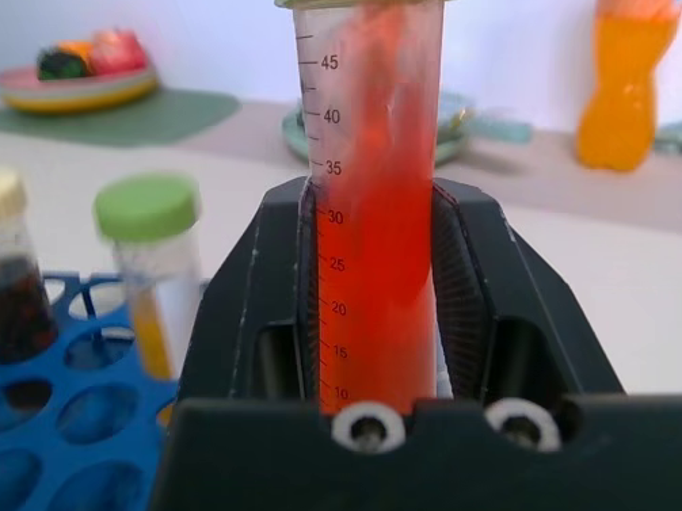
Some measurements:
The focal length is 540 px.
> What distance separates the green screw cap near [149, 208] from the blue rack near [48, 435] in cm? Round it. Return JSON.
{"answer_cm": 8}
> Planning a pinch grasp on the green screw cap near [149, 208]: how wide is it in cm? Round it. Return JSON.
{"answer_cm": 3}
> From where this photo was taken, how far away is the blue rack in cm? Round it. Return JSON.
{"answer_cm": 17}
